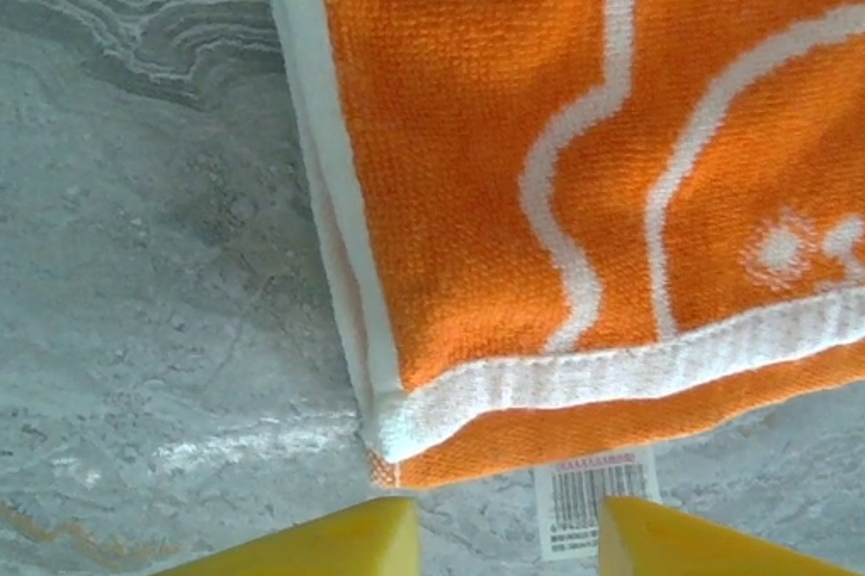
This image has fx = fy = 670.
fingertip distance (the barcode tag): 7.2 cm
the orange towel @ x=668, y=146 side-to-side offset from the gripper axis: right 3.2 cm
forward gap from the fingertips along the tool axis to the orange towel: 6.4 cm
